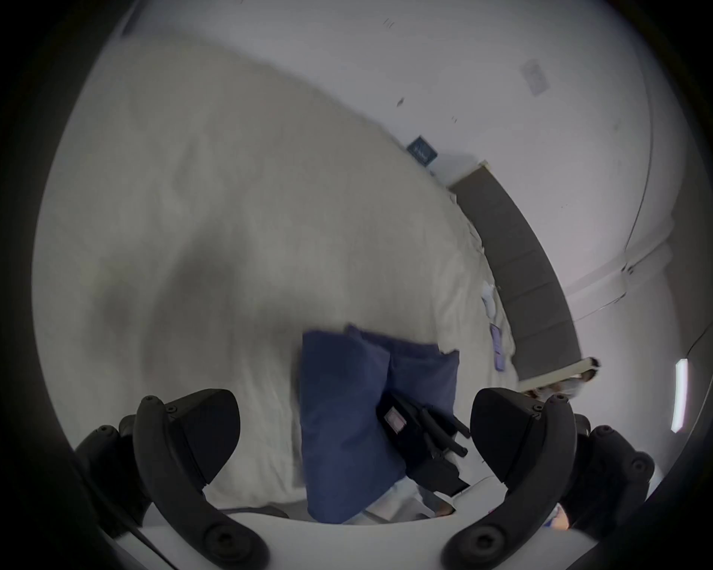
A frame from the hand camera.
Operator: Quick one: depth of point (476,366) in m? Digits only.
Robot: 0.453
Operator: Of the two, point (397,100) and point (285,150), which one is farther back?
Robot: point (397,100)
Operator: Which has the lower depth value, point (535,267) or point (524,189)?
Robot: point (535,267)
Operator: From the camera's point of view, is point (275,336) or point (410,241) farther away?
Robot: point (410,241)
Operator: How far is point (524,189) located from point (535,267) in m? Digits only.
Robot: 1.000
